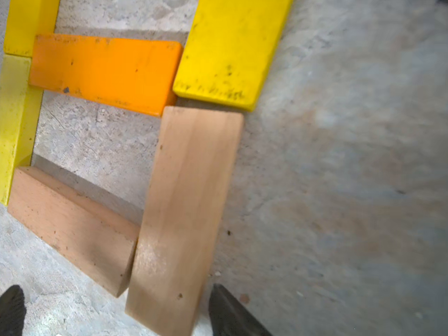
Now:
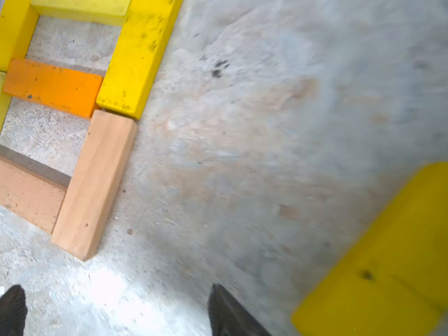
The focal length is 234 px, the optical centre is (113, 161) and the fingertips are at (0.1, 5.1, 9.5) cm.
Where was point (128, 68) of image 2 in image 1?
[235, 20]
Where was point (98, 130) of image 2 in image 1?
[176, 141]
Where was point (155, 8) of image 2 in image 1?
out of view
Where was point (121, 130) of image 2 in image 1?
[222, 137]
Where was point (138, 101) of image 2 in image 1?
[261, 82]
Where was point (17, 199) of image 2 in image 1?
[67, 241]
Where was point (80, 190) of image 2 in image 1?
[160, 239]
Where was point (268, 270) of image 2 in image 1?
out of view
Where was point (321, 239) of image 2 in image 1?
out of view
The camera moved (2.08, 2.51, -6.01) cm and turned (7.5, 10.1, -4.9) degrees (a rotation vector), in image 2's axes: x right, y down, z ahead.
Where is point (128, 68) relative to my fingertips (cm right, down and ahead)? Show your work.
In image 1: (235, 20)
Lens distortion: small
Corrected for the turn = (235, 20) rotated by (-7.5, -10.1, 4.9) degrees = (190, 75)
Shift in x = 190 - 128 = 62 px
Pixels from centre = 190 - 113 = 77 px
Depth = (focal length · move right - pixels from centre · move ahead) / shift = (234 · 2.08 - 77 · (-6.01)) / 62 = (486.72 - (-462.77)) / 62 = 949.49 / 62 = 15.3 cm
Right of the camera ≈ 1.0 cm
Down from the camera ≈ -5.6 cm
Offset = (right, down, depth) - fingertips = (1.0, -5.6, 15.3) - (0.1, 5.1, 9.5) = (0.9, -10.7, 5.8) cm
Between the fingers? no
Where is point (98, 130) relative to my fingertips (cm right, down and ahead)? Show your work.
In image 1: (176, 141)
Lens distortion: small
Corrected for the turn = (176, 141) rotated by (-7.5, -10.1, 4.9) degrees = (133, 175)
Shift in y = 175 - 130 = 45 px
Pixels from centre = 175 - 161 = 14 px
Depth = (focal length · move down - pixels from centre · move ahead) / shift = (234 · 2.51 - 14 · (-6.01)) / 45 = (587.34 - (-84.14)) / 45 = 671.48 / 45 = 14.9 cm
Right of the camera ≈ -1.0 cm
Down from the camera ≈ -1.8 cm
Offset = (right, down, depth) - fingertips = (-1.0, -1.8, 14.9) - (0.1, 5.1, 9.5) = (-1.1, -6.9, 5.4) cm
Between the fingers? no
